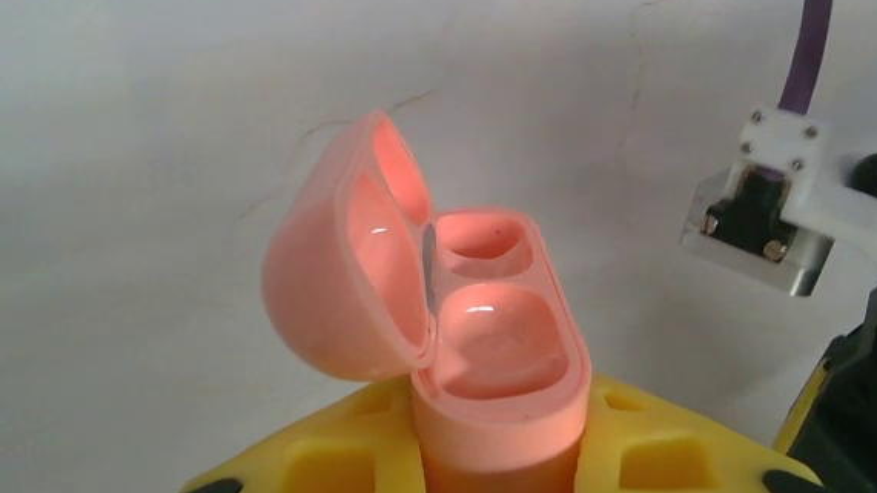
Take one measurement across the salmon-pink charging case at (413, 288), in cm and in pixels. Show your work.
Actual span ≈ 4.1 cm
Edge pixels: (295, 203), (585, 412)
Span in the image = √((585 - 295)² + (412 - 203)²) = 357 px
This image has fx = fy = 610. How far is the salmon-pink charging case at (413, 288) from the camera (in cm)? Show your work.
Depth = focal length × actual span / span in the image = 610 × 4.1 / 357 = 7.0 cm
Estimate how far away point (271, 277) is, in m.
0.067
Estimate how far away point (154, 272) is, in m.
0.215
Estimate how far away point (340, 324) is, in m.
0.064
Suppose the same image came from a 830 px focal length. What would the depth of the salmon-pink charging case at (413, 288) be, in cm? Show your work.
Depth = focal length × actual span / span in the image = 830 × 4.1 / 357 = 9.5 cm
